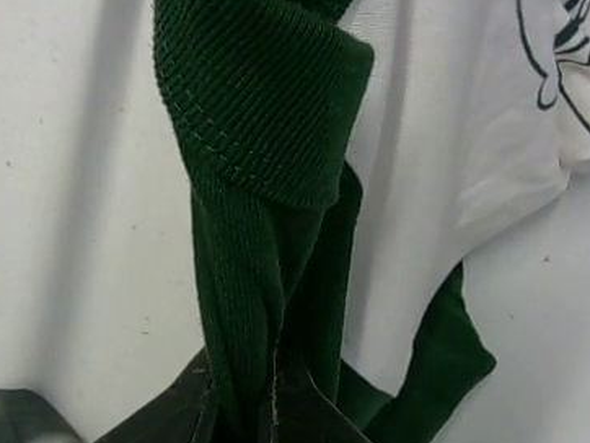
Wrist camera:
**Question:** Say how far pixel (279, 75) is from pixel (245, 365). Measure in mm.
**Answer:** 49 mm

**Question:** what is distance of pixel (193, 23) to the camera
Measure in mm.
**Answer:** 102 mm

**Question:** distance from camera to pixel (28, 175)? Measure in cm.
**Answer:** 37.1 cm

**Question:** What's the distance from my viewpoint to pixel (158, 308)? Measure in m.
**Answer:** 0.353 m

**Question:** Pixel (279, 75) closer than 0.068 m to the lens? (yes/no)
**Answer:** no

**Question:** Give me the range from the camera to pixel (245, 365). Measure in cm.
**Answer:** 10.8 cm

